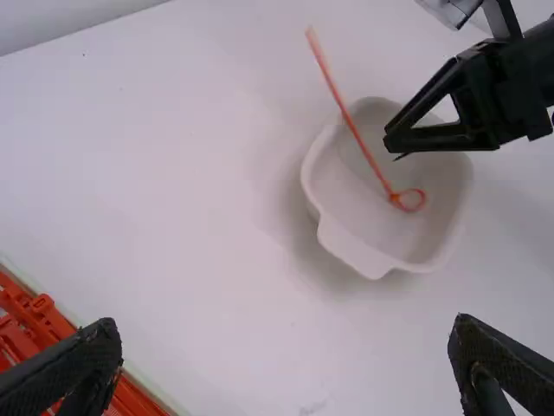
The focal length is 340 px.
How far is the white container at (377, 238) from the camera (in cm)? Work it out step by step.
Actual size ≈ 14.6 cm
Edges: (315, 141), (452, 245)
Apparent size = √((452 − 315)² + (245 − 141)²) = 172 px
Distance = focal length × actual size / apparent size = 340 × 14.6 / 172 = 28.9 cm
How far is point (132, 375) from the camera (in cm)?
19.3
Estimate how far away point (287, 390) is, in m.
0.22
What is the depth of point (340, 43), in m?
0.49
